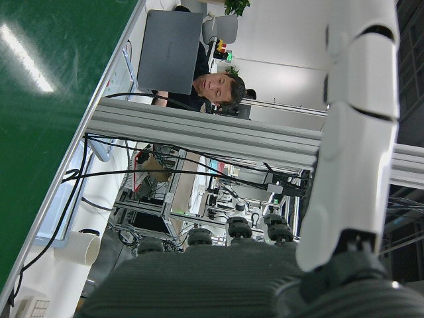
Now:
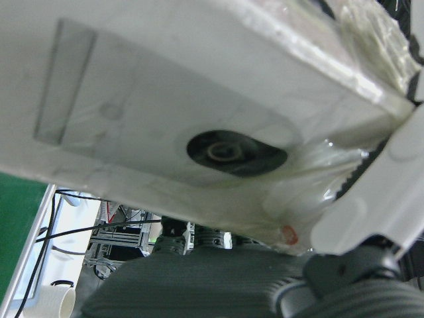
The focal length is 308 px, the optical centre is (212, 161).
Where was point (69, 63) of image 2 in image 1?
out of view
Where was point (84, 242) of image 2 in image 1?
[111, 200]
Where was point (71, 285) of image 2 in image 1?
[97, 234]
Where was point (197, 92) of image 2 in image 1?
out of view
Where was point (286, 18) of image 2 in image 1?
out of view
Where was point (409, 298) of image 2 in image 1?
on the gripper
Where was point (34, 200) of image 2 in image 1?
[71, 127]
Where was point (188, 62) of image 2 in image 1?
out of view
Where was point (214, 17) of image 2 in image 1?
out of view
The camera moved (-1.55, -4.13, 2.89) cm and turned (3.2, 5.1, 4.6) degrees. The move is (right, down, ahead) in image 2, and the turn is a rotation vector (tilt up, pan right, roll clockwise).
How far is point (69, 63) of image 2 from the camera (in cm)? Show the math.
In image 1: out of view, so can't triangulate
Depth ≈ 7.6 cm
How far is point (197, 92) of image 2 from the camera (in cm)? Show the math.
In image 1: out of view, so can't triangulate
Depth ≈ 8.3 cm
